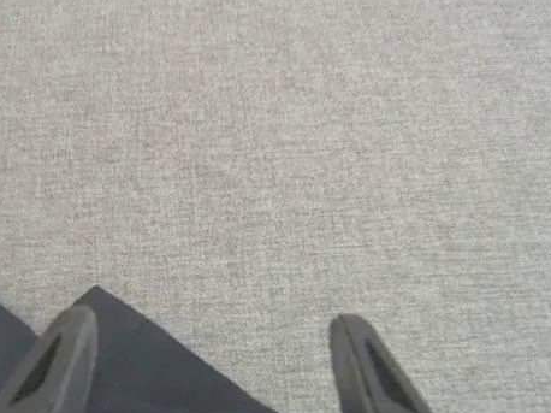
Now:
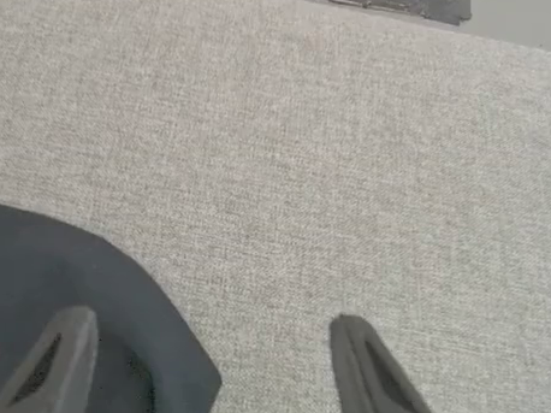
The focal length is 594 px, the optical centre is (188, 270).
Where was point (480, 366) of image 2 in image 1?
[312, 164]
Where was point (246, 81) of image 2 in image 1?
[75, 1]
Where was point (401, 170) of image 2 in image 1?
[221, 32]
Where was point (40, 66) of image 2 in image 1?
out of view
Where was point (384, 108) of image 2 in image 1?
out of view
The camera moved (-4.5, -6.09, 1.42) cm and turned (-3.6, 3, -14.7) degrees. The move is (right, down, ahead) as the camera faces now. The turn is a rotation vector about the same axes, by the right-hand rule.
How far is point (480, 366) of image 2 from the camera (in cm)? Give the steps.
Match in image 1: (312, 164)
Lens distortion: small
Corrected for the turn = (312, 164) rotated by (3.6, -3, 14.7) degrees = (309, 158)
Parallax in y = 158 − 366 = -208 px
Pixels from centre = 158 − 270 = -112 px
Depth = (focal length × move down − pixels from centre × move ahead) ÷ parallax = (594 × (-6.09) − (-112) × 1.42) ÷ (-208) = (-3617.46 − (-159.04)) ÷ (-208) = -3458.42 ÷ (-208) = 16.6 cm
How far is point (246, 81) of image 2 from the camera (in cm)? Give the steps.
Match in image 1: (75, 1)
Lens distortion: small
Corrected for the turn = (75, 1) rotated by (3.6, -3, 14.7) degrees = (119, -73)
Parallax in y = -73 − 81 = -154 px
Pixels from centre = -73 − 270 = -343 px
Depth = (focal length × move down − pixels from centre × move ahead) ÷ parallax = (594 × (-6.09) − (-343) × 1.42) ÷ (-154) = (-3617.46 − (-487.06)) ÷ (-154) = -3130.4 ÷ (-154) = 20.3 cm
